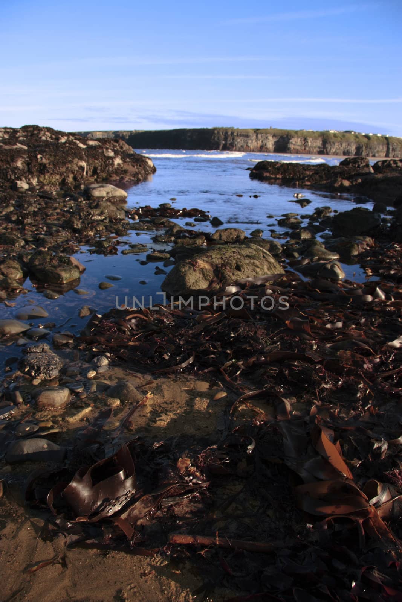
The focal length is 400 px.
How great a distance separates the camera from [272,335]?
3.59 metres

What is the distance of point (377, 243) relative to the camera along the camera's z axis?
28.8 ft

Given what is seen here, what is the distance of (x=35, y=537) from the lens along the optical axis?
1.79 metres

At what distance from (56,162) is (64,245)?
9.93m

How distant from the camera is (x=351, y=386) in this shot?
301cm

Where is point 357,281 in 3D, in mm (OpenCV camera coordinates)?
(2420, -294, 6129)

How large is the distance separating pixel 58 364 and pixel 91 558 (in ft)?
5.86

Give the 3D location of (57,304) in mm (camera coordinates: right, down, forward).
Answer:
(-1710, 43, 4742)

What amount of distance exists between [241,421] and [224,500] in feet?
2.23

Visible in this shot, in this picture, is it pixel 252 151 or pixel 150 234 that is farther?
pixel 252 151

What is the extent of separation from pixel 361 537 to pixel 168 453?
107 cm

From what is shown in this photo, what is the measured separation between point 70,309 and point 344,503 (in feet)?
11.8

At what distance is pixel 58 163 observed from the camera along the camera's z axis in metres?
15.7

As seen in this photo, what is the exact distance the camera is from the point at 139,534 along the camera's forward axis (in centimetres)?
183

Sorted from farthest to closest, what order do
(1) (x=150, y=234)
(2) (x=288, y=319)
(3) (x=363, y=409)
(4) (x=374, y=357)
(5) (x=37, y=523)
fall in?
(1) (x=150, y=234)
(2) (x=288, y=319)
(4) (x=374, y=357)
(3) (x=363, y=409)
(5) (x=37, y=523)

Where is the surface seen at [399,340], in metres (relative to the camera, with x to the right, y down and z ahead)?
(1.76, 0.35, 3.53)

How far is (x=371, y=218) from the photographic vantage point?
9641mm

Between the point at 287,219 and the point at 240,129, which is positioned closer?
the point at 287,219

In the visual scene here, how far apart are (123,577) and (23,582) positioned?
1.31ft

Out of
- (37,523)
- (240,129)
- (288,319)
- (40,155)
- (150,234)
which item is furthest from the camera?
(240,129)

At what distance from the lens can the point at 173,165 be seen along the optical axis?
3164 centimetres

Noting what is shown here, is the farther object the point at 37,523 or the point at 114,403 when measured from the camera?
the point at 114,403

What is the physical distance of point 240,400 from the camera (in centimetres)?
283
